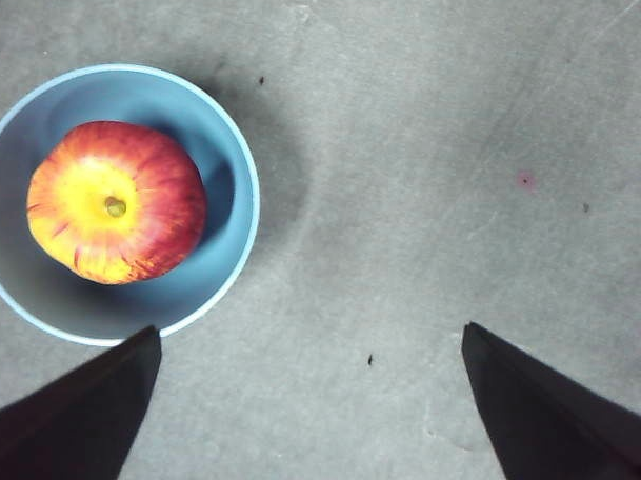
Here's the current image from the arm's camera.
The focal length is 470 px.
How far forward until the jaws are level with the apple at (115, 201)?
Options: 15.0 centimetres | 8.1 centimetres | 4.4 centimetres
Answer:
8.1 centimetres
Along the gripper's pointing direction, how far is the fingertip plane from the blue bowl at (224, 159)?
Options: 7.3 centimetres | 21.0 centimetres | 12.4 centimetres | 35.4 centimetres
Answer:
12.4 centimetres
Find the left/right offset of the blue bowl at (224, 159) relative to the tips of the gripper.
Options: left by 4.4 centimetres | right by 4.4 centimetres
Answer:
left by 4.4 centimetres
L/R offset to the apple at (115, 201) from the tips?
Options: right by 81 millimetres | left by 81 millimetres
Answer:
left by 81 millimetres
